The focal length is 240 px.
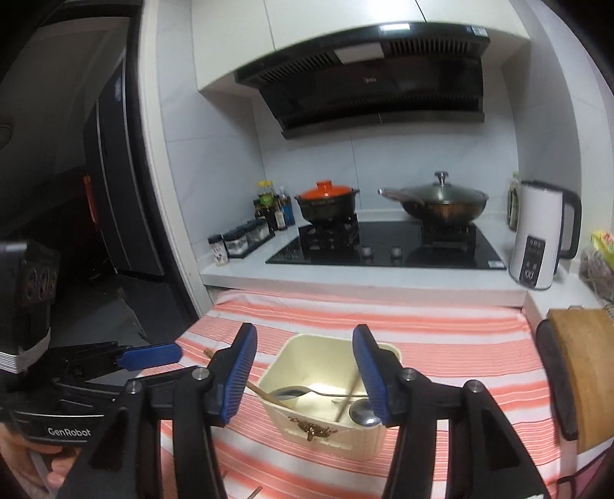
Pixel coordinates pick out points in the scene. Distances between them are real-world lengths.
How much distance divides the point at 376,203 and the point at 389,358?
1.023 m

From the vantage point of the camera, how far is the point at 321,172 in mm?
1056

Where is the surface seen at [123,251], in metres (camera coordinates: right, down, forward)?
(-0.989, -0.077, 1.025)

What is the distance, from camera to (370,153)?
0.923m

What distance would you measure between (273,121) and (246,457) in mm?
1269

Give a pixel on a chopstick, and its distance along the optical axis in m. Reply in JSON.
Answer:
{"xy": [347, 397], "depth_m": 0.330}

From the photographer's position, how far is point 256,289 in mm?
702

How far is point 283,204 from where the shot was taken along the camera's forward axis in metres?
1.119

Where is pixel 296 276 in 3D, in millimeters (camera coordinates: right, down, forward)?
(-18, 31, 665)

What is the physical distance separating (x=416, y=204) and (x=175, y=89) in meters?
0.941

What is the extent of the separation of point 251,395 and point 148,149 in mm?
775

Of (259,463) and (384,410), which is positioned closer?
(384,410)

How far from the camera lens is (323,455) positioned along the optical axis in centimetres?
25.2

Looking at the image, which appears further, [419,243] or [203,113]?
[203,113]

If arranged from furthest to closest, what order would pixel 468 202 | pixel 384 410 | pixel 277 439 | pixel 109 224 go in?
pixel 109 224 → pixel 468 202 → pixel 277 439 → pixel 384 410

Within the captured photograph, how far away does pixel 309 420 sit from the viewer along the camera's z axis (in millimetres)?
211

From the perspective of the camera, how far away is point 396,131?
2.721 ft

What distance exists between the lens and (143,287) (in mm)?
1036
